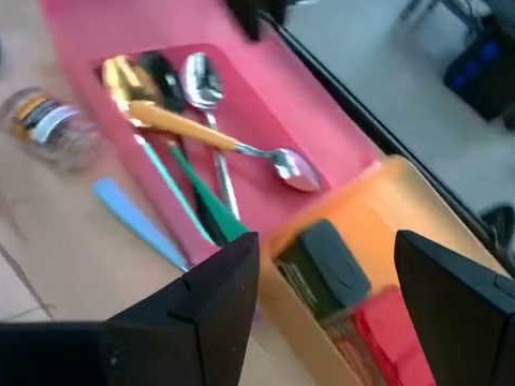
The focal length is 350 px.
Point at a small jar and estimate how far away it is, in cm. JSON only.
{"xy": [52, 128], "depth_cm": 23.9}
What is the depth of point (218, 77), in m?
0.36
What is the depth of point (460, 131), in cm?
237.9
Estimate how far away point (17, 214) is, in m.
0.24
